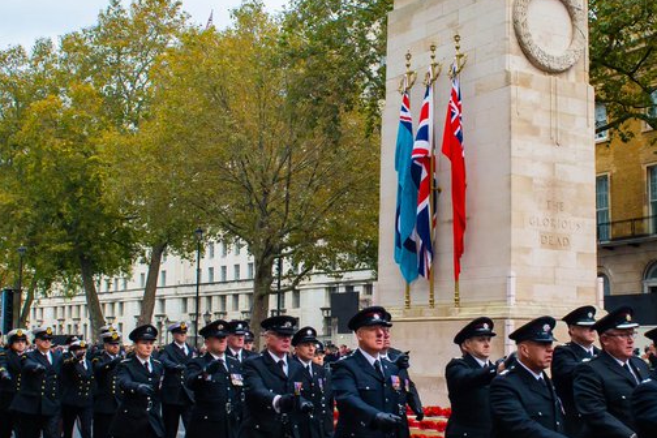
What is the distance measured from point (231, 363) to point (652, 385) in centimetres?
554

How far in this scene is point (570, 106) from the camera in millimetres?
18944

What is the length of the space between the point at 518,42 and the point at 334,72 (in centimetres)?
1603

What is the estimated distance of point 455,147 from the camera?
1865 centimetres

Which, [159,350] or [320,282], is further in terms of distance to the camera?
[320,282]

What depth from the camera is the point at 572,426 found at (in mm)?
8131

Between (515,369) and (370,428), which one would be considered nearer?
(515,369)

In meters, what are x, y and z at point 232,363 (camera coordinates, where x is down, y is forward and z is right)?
(1.38, 10.07, -0.90)

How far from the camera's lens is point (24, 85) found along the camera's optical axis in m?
58.2

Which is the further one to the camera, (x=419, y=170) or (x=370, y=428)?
(x=419, y=170)

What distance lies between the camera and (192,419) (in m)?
9.50

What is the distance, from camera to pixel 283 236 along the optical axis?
39.2 metres

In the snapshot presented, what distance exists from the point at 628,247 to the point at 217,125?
17855 mm

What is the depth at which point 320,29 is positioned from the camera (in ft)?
111

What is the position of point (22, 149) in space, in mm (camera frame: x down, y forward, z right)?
(-3599, 56286, -15841)

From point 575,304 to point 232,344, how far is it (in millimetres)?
9047

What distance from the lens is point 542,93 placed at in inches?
734

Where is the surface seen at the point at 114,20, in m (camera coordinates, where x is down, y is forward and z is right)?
(-10.08, 54.78, -10.82)

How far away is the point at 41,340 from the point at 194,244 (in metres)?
29.1

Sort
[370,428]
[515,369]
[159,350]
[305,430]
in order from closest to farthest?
1. [515,369]
2. [370,428]
3. [305,430]
4. [159,350]

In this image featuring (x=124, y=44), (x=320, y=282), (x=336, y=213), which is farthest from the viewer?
(x=320, y=282)

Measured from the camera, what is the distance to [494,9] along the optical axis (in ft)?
60.8

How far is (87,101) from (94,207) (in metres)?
5.43
